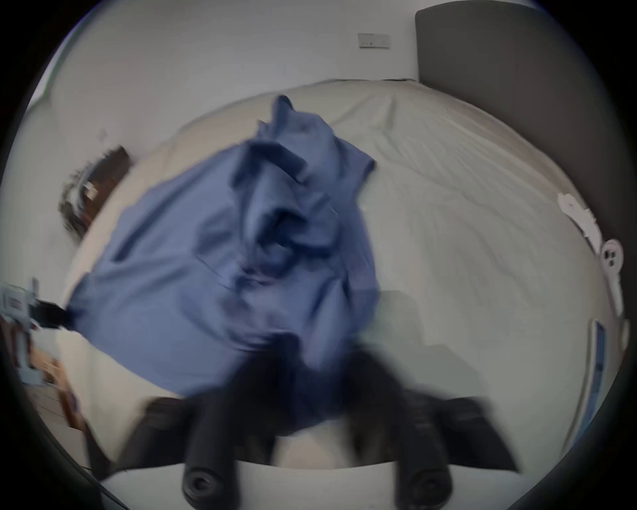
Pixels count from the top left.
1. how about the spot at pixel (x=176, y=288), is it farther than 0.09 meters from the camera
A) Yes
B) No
A) Yes
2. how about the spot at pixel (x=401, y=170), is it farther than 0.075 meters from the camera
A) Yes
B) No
A) Yes
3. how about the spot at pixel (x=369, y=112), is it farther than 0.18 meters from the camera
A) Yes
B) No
A) Yes
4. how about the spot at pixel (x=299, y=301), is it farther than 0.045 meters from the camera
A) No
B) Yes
B) Yes
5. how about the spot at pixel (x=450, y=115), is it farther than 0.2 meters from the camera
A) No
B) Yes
B) Yes
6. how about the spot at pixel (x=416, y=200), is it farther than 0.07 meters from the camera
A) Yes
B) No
A) Yes
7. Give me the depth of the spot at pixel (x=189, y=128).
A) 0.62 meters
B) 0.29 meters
A) 0.62 meters
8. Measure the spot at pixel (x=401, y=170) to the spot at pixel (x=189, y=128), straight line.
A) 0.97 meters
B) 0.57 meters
A) 0.97 meters
